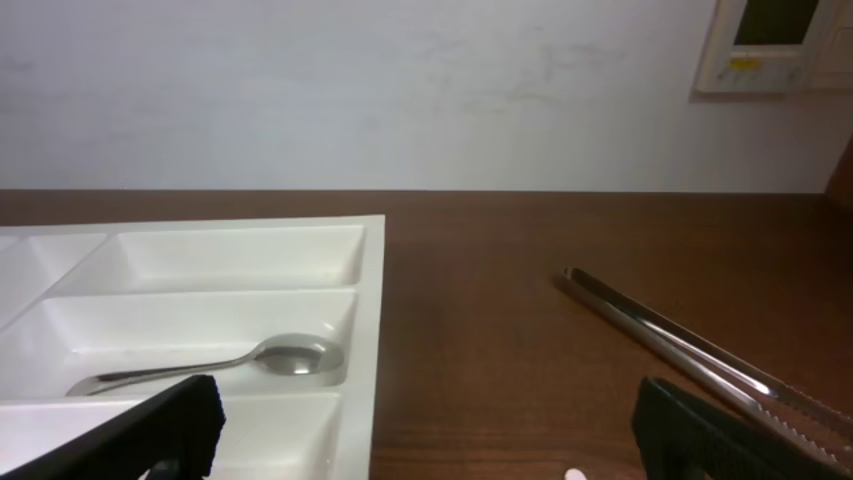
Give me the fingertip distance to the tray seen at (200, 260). 39.9 cm.
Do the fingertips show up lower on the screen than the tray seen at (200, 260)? Yes.
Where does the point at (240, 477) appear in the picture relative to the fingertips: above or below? Below.
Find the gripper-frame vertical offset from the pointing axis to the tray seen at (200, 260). 12.6 cm down.
